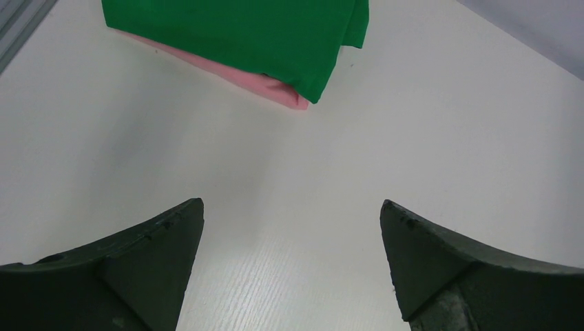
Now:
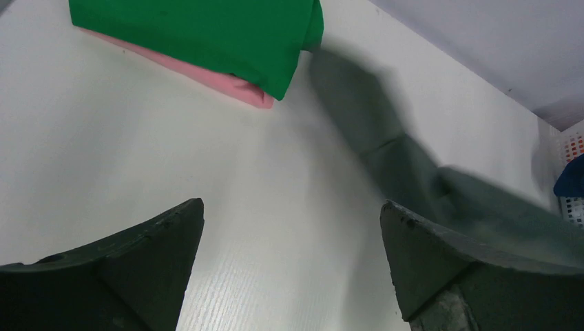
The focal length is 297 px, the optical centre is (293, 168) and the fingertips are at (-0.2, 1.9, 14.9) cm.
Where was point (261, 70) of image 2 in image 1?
[294, 69]
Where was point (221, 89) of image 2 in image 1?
[253, 89]
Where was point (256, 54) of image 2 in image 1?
[290, 52]
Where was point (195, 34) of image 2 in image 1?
[224, 33]
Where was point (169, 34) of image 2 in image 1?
[198, 34]
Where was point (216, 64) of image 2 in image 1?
[247, 63]
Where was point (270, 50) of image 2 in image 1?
[306, 47]
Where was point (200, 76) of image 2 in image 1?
[231, 76]
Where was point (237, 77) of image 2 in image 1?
[269, 77]
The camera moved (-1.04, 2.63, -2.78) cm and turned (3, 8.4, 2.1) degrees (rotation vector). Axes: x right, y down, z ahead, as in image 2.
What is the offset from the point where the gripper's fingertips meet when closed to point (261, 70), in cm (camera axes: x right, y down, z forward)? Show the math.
In image 1: (294, 69)
Lens distortion: small
Corrected for the turn = (294, 69) rotated by (-3, -8.4, -2.1) degrees = (247, 86)
Shift in y = 86 - 70 = 16 px
Pixels from centre = 86 - 168 = -82 px
Depth = (focal length * move down - pixels from centre * move ahead) / shift = (297 * 2.63 - (-82) * (-2.78)) / 16 = (781.11 - 227.96) / 16 = 553.15 / 16 = 34.6 cm
Right of the camera = (x - centre x) * depth / focal length = (261 - 293) * 34.6 / 297 = -3.7 cm
Down from the camera = (y - centre y) * depth / focal length = (70 - 168) * 34.6 / 297 = -11.4 cm
From the fingertips = (right, down, depth) - fingertips = (-3.7, -11.4, 34.6) - (-0.2, 1.9, 14.9) = (-3.5, -13.3, 19.7) cm
Between the fingers? no
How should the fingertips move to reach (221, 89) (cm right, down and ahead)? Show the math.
In image 1: (253, 89)
Lens distortion: small
Corrected for the turn = (253, 89) rotated by (-3, -8.4, -2.1) degrees = (206, 106)
Shift in y = 106 - 89 = 17 px
Pixels from centre = 106 - 168 = -62 px
Depth = (focal length * move down - pixels from centre * move ahead) / shift = (297 * 2.63 - (-62) * (-2.78)) / 17 = (781.11 - 172.36) / 17 = 608.75 / 17 = 35.8 cm
Right of the camera = (x - centre x) * depth / focal length = (221 - 293) * 35.8 / 297 = -8.7 cm
Down from the camera = (y - centre y) * depth / focal length = (89 - 168) * 35.8 / 297 = -9.5 cm
From the fingertips = (right, down, depth) - fingertips = (-8.7, -9.5, 35.8) - (-0.2, 1.9, 14.9) = (-8.5, -11.4, 20.9) cm
Between the fingers? no
